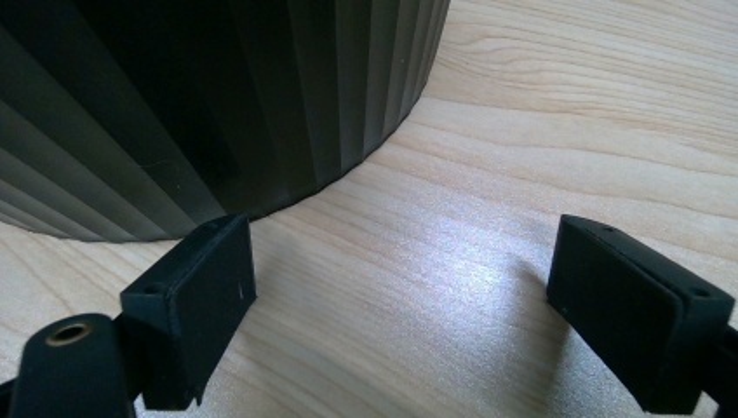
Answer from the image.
Measured from the camera, the point at column 543, row 378 is ninety-one millimetres away.
The depth of the point at column 333, row 154 is one hundred two millimetres.
From the viewpoint of this photo, the point at column 267, row 136 is eighty-one millimetres away.
The camera is separated from the point at column 221, row 129 by seventy-four millimetres.
Comparing how far the point at column 338, row 147 and the point at column 230, row 80 are from the camera, the farther is the point at column 338, row 147.
The picture puts the point at column 394, row 255 at a depth of one hundred six millimetres.
